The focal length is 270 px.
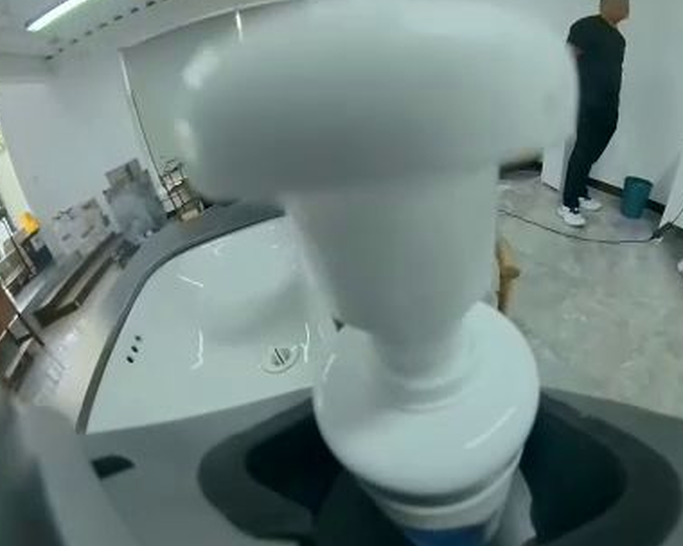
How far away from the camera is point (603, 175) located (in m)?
1.511

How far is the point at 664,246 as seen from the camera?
2.872 feet

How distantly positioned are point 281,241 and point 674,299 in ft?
5.485

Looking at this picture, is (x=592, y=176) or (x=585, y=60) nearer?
(x=585, y=60)

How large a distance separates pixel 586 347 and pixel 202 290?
4.096 feet

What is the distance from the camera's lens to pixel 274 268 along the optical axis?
50.8 cm

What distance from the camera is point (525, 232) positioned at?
1.444 m

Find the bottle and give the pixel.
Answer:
[421,342]

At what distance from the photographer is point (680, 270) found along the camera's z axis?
0.706 metres

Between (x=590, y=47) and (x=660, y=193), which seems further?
(x=660, y=193)

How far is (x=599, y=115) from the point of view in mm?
985

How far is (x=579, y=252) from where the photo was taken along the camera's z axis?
114.4cm

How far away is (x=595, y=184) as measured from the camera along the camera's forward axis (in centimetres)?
160.3

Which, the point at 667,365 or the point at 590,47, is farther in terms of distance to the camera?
the point at 590,47

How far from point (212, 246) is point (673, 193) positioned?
2.150 meters

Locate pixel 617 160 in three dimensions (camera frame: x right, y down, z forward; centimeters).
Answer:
(215.8, -93.4, 133.0)

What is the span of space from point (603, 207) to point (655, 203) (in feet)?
1.552

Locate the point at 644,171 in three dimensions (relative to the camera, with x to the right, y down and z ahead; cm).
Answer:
(222.7, -78.9, 112.8)
